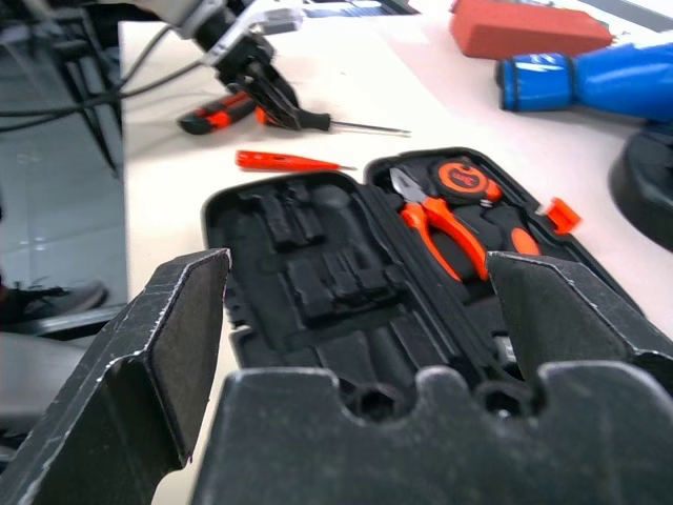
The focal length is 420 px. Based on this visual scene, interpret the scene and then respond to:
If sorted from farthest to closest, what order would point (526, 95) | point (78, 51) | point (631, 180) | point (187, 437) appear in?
point (78, 51) > point (526, 95) > point (631, 180) > point (187, 437)

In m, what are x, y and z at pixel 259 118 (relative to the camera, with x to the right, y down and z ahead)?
(-0.080, -0.142, 0.455)

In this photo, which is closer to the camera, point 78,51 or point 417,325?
point 417,325

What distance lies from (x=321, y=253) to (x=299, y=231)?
0.027 metres

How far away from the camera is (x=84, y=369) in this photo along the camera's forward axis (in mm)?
56

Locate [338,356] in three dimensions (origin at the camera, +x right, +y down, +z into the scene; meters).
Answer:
(0.004, 0.068, 0.263)

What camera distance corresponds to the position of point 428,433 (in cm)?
4.3

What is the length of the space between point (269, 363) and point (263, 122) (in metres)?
0.288

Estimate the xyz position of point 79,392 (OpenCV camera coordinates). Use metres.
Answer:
(-0.033, 0.019, 0.053)

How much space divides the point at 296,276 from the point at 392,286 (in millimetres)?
71

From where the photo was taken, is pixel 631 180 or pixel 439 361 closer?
pixel 439 361

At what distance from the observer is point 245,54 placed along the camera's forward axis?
394 millimetres

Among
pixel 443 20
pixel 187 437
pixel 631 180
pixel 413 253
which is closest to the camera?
pixel 187 437

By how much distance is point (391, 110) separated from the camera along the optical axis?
515 millimetres

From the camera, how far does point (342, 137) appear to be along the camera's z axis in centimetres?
46.5

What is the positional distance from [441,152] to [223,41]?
0.231 meters

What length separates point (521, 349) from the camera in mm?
87

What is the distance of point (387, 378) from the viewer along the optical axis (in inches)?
10.23

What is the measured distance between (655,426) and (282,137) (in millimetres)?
444

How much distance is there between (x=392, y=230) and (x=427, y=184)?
0.080 metres

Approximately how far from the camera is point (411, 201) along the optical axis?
0.362m

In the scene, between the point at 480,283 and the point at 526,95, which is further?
the point at 526,95

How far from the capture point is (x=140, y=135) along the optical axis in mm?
438
